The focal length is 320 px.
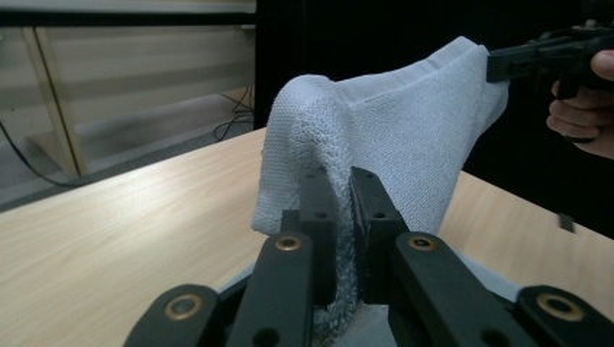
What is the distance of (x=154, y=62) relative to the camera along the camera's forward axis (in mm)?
1446

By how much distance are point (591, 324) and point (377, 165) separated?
0.359 feet

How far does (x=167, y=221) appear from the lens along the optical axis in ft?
1.258

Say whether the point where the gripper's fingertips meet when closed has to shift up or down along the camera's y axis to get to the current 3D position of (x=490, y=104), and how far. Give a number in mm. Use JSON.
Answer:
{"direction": "up", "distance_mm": 69}

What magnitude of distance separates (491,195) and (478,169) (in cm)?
57.7

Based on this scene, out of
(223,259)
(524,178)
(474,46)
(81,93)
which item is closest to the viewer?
(474,46)

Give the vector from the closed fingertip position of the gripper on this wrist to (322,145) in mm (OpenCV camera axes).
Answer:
(-4, -19, 10)

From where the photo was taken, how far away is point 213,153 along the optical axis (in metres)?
0.526

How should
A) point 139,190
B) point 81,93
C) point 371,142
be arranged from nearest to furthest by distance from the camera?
1. point 371,142
2. point 139,190
3. point 81,93

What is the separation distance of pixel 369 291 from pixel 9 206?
1.599 m

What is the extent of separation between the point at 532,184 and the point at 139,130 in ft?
6.160

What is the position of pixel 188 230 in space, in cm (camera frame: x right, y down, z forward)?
(-14.2, 6.8, 37.7)

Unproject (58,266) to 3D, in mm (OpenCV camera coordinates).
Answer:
(-248, 93, 311)

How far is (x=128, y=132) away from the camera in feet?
5.758

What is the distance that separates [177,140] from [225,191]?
4.924 feet

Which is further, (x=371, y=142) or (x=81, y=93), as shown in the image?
(x=81, y=93)

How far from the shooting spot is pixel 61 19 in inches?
42.07

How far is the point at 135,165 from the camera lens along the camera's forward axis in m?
1.539

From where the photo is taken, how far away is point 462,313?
0.051m

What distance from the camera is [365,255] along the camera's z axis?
8.2cm

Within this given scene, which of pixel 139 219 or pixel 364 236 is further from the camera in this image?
pixel 139 219

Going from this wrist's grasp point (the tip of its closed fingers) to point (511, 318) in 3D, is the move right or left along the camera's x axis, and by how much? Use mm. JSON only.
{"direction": "right", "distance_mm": 23}

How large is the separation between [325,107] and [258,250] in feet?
0.876

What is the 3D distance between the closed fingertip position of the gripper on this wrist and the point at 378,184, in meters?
0.018

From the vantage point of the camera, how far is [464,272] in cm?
6.2

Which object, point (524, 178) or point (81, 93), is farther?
point (81, 93)

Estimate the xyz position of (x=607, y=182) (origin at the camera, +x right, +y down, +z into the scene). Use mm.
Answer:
(829, 25, 862)
